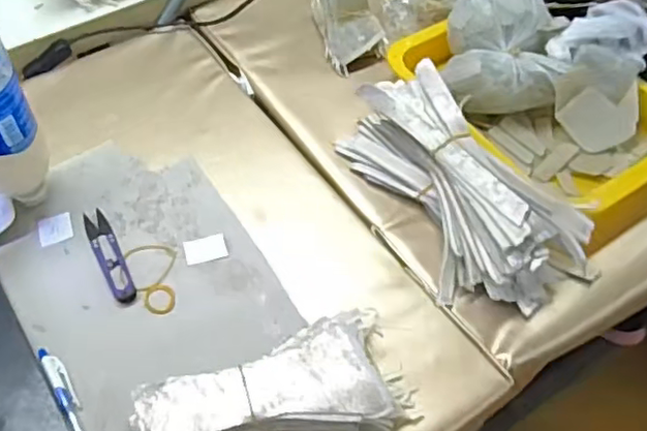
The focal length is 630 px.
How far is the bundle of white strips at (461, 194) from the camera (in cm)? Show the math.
Edge pixels: (361, 90), (557, 284)
Physical span ≈ 24.6 cm
Span in pixels = √((557 − 361)² + (284 − 90)²) = 276 px
Distance = focal length × physical span / span in pixels = 630 × 24.6 / 276 = 56.2 cm
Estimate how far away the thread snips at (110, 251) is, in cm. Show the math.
Edge pixels: (94, 213), (131, 303)
Physical span ≈ 8.6 cm
Span in pixels = √((131 − 94)² + (303 − 213)²) = 97 px
Distance = focal length × physical span / span in pixels = 630 × 8.6 / 97 = 55.9 cm
